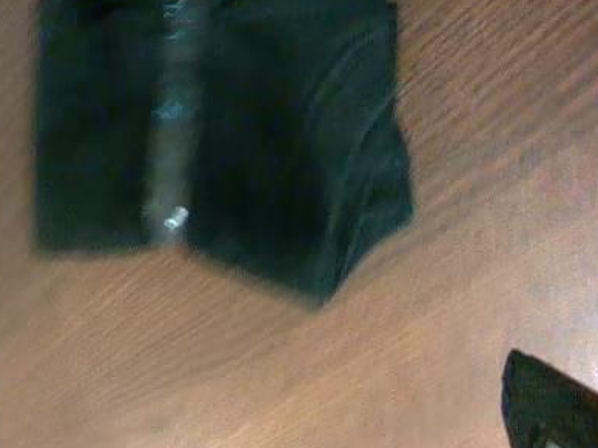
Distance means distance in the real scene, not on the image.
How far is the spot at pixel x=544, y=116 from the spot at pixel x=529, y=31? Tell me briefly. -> Around 31 mm, point to point.
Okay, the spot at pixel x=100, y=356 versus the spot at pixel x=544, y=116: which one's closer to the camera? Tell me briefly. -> The spot at pixel x=544, y=116 is nearer.
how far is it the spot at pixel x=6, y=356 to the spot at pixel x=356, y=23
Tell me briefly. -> Best guess: 244 mm.
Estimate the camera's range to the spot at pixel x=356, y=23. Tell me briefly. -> Its depth is about 195 mm.
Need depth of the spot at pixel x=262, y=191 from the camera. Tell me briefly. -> I'd say 210 mm.
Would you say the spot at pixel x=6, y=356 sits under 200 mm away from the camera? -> No.
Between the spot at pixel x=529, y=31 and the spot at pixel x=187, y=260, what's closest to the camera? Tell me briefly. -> Should be the spot at pixel x=529, y=31.
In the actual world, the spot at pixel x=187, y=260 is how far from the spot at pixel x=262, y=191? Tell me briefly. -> 51 mm
